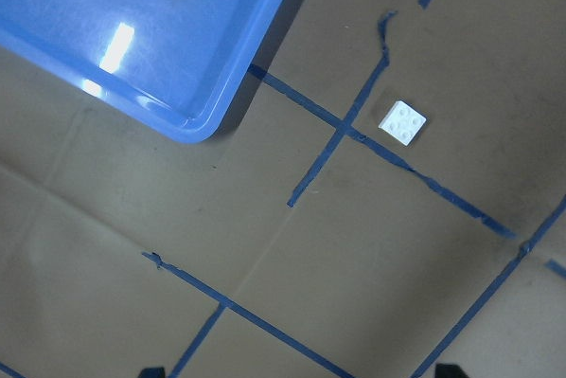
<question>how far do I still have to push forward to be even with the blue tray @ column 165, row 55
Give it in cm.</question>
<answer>It's 31.8 centimetres.</answer>
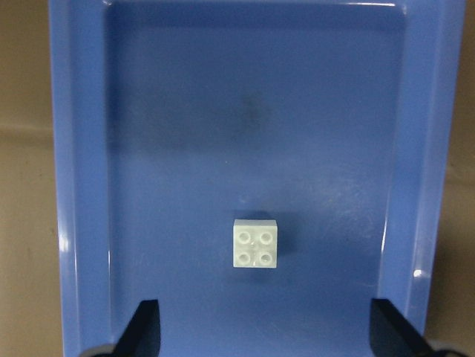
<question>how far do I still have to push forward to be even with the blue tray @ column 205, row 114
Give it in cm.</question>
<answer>It's 11.1 centimetres.</answer>
